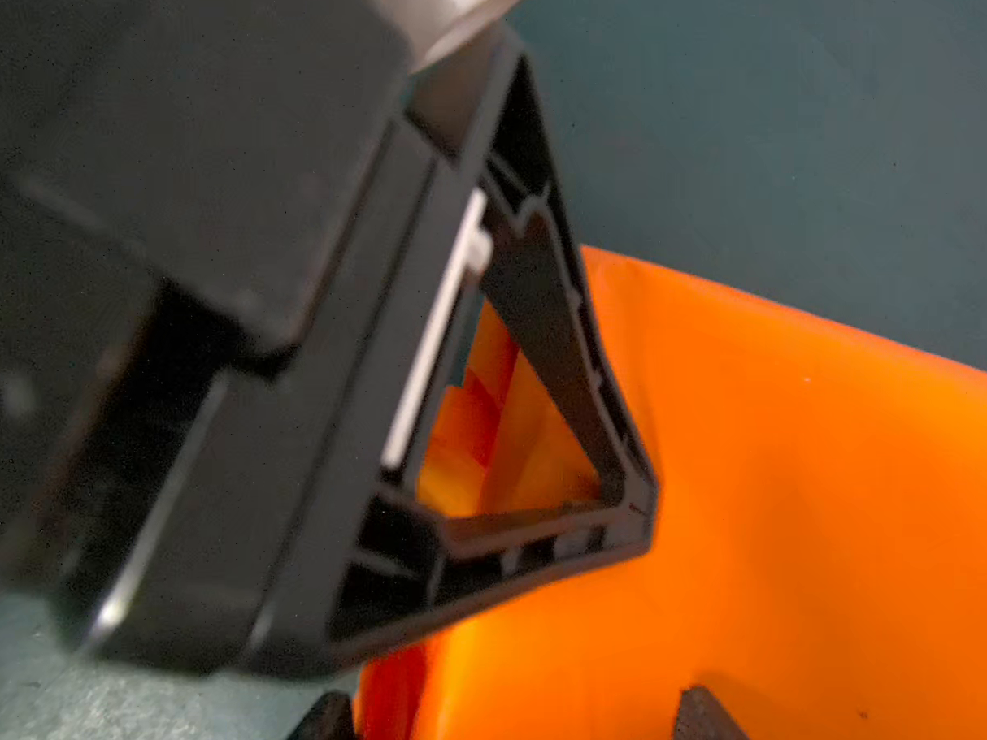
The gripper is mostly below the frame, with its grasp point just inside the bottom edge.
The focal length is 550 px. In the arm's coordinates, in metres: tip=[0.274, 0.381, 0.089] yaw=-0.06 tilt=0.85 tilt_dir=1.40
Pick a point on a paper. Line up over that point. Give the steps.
Paper: at (887, 573)
Going straight down, the gripper lands at: (493, 731)
Error right in the image: about 0.090 m
Error up in the image: about 0.027 m
Image right, in the arm's axes = (cos(yaw), sin(yaw)) = (cos(-0.06), sin(-0.06)) = (0.998, -0.060)
Image up, in the arm's axes = (-sin(yaw), cos(yaw)) = (0.060, 0.998)
Move = error right * image right + error up * image up = 0.090 * (0.998, -0.060) + 0.027 * (0.060, 0.998) = (0.091, 0.022) m
New position = tip + move = (0.274, 0.381) + (0.091, 0.022) = (0.365, 0.403) m
Distance to move = sqrt(0.091^2 + 0.022^2) = 0.094 m
Lined up before the move (within 0.02 m)? 0.094 >= 0.02, so no
